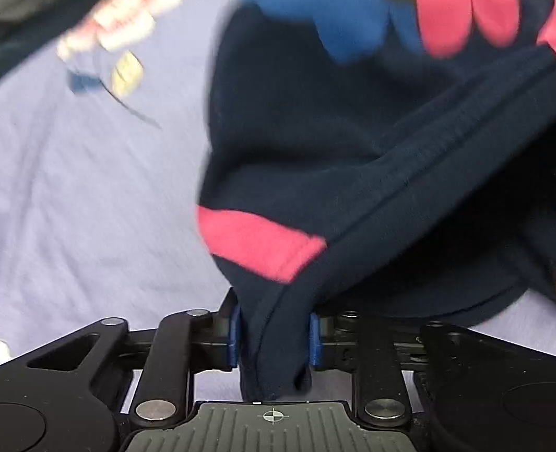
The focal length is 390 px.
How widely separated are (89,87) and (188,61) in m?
0.097

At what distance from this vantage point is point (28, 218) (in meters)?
0.247

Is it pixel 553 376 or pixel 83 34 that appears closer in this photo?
pixel 553 376

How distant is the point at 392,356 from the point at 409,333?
0.046 ft

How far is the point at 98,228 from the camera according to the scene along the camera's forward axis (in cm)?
23.0

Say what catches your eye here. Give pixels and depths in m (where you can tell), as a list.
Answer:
- lavender floral bedsheet (45, 160): 0.271 m
- navy garment (307, 119)

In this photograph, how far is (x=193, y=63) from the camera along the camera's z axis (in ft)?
0.927

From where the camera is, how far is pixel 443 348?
8.3 cm

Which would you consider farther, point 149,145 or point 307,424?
point 149,145

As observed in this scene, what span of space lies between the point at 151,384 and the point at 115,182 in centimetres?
20.3

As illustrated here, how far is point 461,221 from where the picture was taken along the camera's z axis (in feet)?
0.506

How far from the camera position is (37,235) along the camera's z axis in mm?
239

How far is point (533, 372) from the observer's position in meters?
0.063

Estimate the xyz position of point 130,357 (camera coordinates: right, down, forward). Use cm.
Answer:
(-3.7, 3.3, 8.9)

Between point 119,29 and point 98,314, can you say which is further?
point 119,29

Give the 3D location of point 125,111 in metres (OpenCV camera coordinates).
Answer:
(-0.118, -0.087, 0.275)

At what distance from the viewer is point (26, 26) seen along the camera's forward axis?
56.9 centimetres

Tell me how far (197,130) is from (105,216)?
0.273 ft
